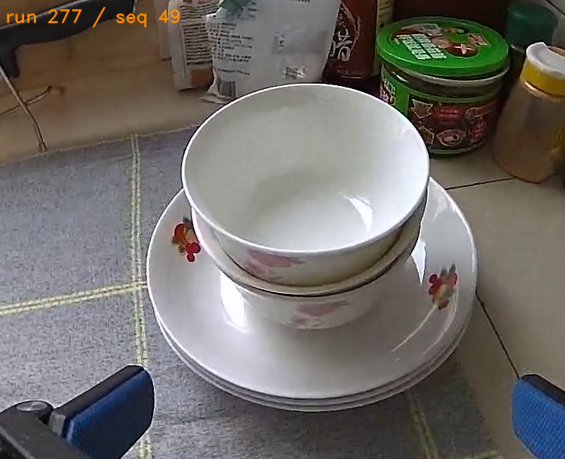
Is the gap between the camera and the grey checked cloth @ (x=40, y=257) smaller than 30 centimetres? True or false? False
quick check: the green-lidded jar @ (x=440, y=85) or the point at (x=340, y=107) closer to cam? The point at (x=340, y=107)
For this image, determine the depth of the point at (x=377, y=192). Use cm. 26.7 centimetres
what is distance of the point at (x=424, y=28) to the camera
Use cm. 41.9 centimetres
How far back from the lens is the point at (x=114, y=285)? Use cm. 34.6 centimetres
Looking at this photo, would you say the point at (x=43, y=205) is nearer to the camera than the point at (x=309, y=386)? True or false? False
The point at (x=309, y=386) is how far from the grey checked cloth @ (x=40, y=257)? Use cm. 22.2 centimetres
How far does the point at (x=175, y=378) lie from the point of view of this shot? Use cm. 29.8 centimetres
